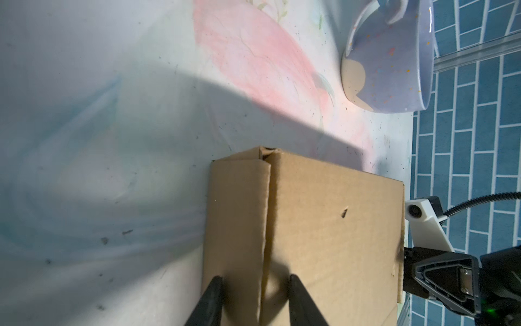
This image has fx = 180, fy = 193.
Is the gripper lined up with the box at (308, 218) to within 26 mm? no
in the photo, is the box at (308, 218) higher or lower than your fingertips higher
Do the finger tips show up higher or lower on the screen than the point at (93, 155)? lower
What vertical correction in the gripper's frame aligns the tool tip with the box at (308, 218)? up: 2.3 cm
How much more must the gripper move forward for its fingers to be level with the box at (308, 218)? 1.7 cm
